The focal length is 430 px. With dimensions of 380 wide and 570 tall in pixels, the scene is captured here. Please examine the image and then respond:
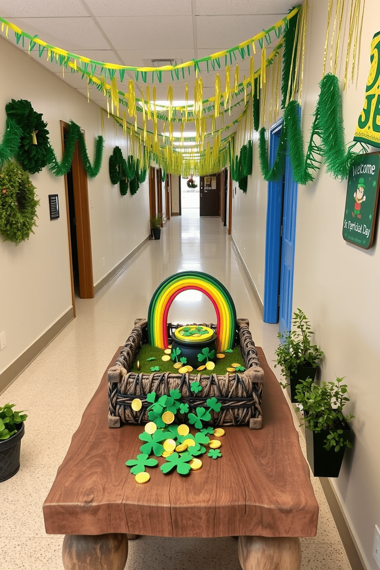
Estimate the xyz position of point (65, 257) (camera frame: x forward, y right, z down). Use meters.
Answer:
(4.81, -1.40, -0.31)

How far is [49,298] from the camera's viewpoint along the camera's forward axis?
4332 millimetres

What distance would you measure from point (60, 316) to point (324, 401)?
345cm

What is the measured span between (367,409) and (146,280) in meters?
5.58

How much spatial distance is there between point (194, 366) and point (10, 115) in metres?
2.69

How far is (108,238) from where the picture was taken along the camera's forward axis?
695cm

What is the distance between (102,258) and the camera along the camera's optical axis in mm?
6566

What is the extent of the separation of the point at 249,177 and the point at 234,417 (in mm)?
5460

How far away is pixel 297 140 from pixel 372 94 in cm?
115

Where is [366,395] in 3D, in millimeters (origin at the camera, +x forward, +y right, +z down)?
(1664, 684, 430)

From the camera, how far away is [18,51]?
3527 mm

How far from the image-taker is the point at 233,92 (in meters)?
3.07

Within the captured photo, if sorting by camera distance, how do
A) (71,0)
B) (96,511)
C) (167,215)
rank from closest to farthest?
(96,511)
(71,0)
(167,215)

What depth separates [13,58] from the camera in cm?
344

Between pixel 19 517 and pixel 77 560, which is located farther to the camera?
pixel 19 517

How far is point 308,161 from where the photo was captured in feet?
8.42

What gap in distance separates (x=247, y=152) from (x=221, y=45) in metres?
2.57

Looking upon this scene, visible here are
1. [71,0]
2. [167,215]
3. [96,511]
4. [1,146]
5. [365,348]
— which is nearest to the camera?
[96,511]

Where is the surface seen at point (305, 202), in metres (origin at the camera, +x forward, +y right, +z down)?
(2.85, 0.77, -0.55)

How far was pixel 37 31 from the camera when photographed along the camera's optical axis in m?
3.23

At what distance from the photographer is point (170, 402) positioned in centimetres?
142

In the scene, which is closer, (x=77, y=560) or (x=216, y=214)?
(x=77, y=560)

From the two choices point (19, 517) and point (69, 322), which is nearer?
point (19, 517)
